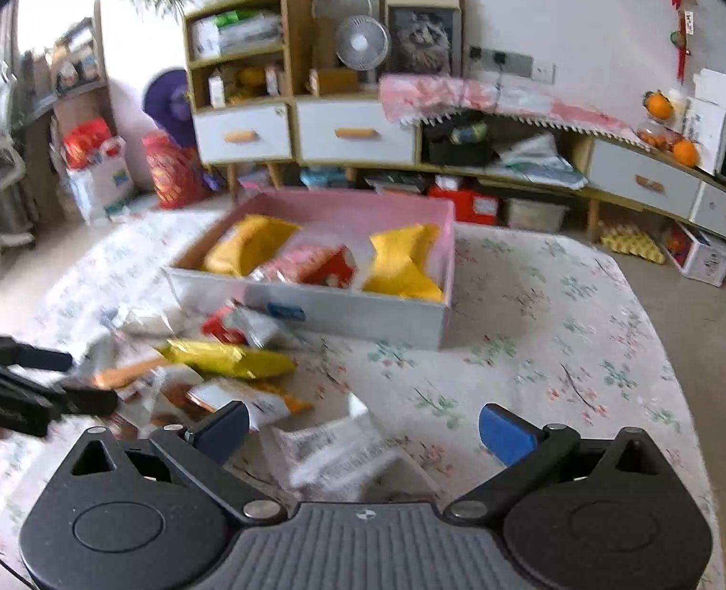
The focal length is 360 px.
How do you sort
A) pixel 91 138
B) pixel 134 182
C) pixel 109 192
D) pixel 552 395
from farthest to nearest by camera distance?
pixel 134 182 > pixel 109 192 > pixel 91 138 > pixel 552 395

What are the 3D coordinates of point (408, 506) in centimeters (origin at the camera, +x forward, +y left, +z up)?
(5.5, -0.8, -3.8)

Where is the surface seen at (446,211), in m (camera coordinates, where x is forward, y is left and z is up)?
(0.392, -0.095, 0.097)

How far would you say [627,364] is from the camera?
245 mm

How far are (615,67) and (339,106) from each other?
1.00m

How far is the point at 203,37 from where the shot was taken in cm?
86.3

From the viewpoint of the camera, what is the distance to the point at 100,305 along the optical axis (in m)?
0.33

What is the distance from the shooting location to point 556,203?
1004mm

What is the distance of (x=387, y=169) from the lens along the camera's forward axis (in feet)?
3.58

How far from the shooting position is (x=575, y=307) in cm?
30.6

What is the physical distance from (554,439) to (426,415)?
15.2 cm

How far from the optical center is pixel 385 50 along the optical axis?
35.63 inches

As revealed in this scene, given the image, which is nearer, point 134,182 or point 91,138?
point 91,138

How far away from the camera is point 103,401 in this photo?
16.0cm

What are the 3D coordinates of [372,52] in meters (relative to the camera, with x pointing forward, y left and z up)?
(0.917, -0.027, 0.759)

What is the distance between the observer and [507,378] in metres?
0.24

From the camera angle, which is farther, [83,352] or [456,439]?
[83,352]

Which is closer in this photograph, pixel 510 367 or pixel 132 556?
pixel 132 556

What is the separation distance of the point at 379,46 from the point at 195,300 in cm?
99.8

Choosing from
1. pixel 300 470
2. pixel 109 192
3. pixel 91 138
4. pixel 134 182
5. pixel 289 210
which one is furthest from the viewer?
pixel 134 182

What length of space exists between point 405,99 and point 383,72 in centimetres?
26.3

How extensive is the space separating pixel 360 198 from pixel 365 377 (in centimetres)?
23.4

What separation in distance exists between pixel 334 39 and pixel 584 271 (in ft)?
3.40
